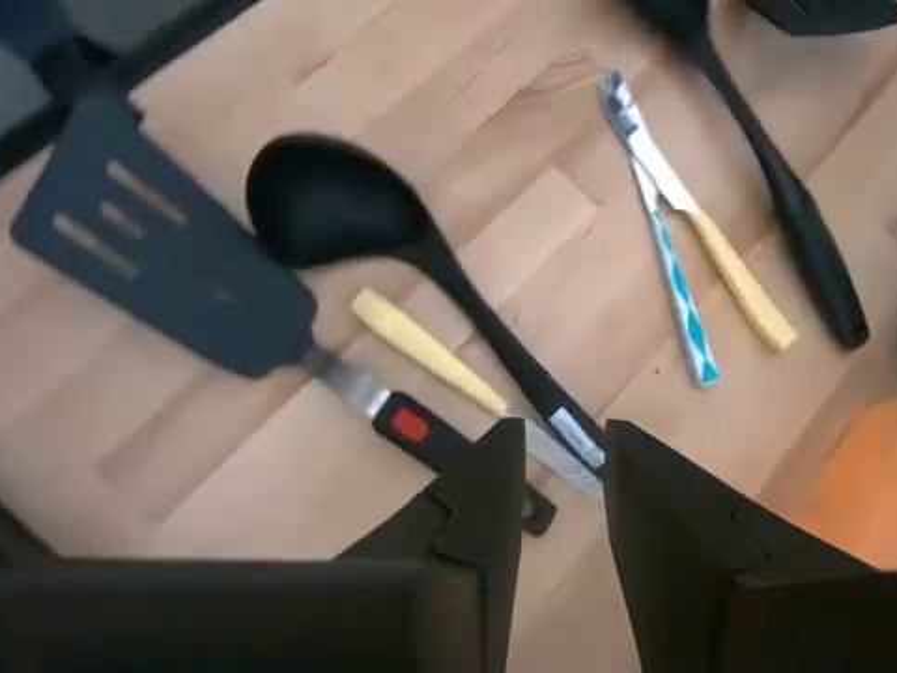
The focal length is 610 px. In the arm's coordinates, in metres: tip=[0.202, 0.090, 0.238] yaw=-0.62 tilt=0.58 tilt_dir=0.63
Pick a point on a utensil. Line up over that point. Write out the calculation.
Utensil: at (623, 113)
Where the gripper would land: (445, 453)
Offset right in the image ≈ 0.116 m
Offset up in the image ≈ 0.230 m
Image right, in the arm's axes = (cos(yaw), sin(yaw)) = (cos(-0.62), sin(-0.62)) = (0.814, -0.581)
Image up, in the arm's axes = (-sin(yaw), cos(yaw)) = (0.581, 0.814)
Move = offset right · image right + offset up · image up = 0.116 · (0.814, -0.581) + 0.230 · (0.581, 0.814) = (0.228, 0.120) m
Goal = tip + move = (0.202, 0.090) + (0.228, 0.120) = (0.430, 0.210) m
Distance to move = √(0.228² + 0.120²) = 0.258 m
Lined up before moving (within 0.02 m)? 0.258 ≥ 0.02, so no
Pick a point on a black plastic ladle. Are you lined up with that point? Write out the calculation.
Black plastic ladle: at (337, 212)
Where the gripper would land: (445, 453)
Offset right in the image ≈ -0.066 m
Offset up in the image ≈ 0.131 m
Image right, in the arm's axes = (cos(yaw), sin(yaw)) = (cos(-0.62), sin(-0.62)) = (0.814, -0.581)
Image up, in the arm's axes = (-sin(yaw), cos(yaw)) = (0.581, 0.814)
Move = offset right · image right + offset up · image up = -0.066 · (0.814, -0.581) + 0.131 · (0.581, 0.814) = (0.022, 0.145) m
Goal = tip + move = (0.202, 0.090) + (0.022, 0.145) = (0.224, 0.235) m
Distance to move = √(0.022² + 0.145²) = 0.147 m
Lined up (within 0.02 m)? 0.147 ≥ 0.02, so no
